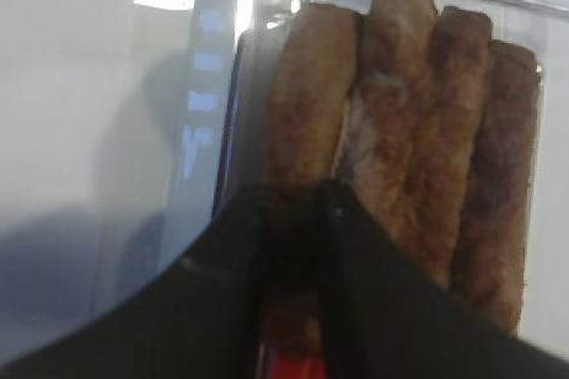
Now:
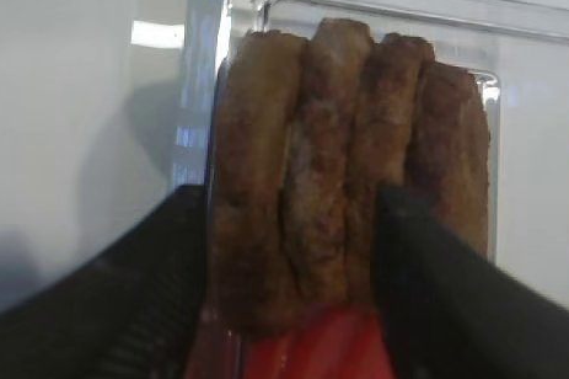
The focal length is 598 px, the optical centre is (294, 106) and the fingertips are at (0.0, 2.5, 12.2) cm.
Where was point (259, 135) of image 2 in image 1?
[319, 119]
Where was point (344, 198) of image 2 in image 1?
[404, 194]
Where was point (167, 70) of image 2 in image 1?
[175, 39]
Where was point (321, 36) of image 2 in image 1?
out of view
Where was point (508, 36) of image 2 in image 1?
[564, 20]
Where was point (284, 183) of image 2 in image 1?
[337, 173]
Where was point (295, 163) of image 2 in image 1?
[354, 148]
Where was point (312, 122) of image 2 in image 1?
[377, 101]
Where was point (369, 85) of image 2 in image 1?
[435, 62]
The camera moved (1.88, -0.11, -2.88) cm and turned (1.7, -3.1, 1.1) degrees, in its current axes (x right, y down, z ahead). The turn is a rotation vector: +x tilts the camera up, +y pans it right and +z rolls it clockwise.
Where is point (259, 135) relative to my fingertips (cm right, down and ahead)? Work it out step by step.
Same point in image 1: (319, 119)
Lens distortion: small
Without the rotation = (319, 119) rotated by (-1.7, 3.1, -1.1) degrees = (352, 136)
Parallax in x = 352 - 259 = 93 px
Pixels from centre = 352 - 294 = 58 px
Depth = (focal length * move right - pixels from centre * move ahead) / parallax = (598 * 1.88 - 58 * (-2.88)) / 93 = (1124.24 - (-167.04)) / 93 = 1291.28 / 93 = 13.9 cm
Right of the camera = (x - centre x) * depth / focal length = (259 - 294) * 13.9 / 598 = -0.8 cm
Down from the camera = (y - centre y) * depth / focal length = (135 - 106) * 13.9 / 598 = 0.7 cm
From the fingertips = (right, down, depth) - fingertips = (-0.8, 0.7, 13.9) - (0.0, 2.5, 12.2) = (-0.8, -1.8, 1.7) cm
Between the fingers? no
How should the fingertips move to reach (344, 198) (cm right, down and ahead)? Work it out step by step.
Same point in image 1: (404, 194)
Lens distortion: small
Without the rotation = (404, 194) rotated by (-1.7, 3.1, -1.1) degrees = (440, 211)
Parallax in x = 440 - 344 = 96 px
Pixels from centre = 440 - 294 = 146 px
Depth = (focal length * move right - pixels from centre * move ahead) / parallax = (598 * 1.88 - 146 * (-2.88)) / 96 = (1124.24 - (-420.48)) / 96 = 1544.72 / 96 = 16.1 cm
Right of the camera = (x - centre x) * depth / focal length = (344 - 294) * 16.1 / 598 = 1.3 cm
Down from the camera = (y - centre y) * depth / focal length = (198 - 106) * 16.1 / 598 = 2.5 cm
From the fingertips = (right, down, depth) - fingertips = (1.3, 2.5, 16.1) - (0.0, 2.5, 12.2) = (1.3, 0.0, 3.9) cm
Between the fingers? no
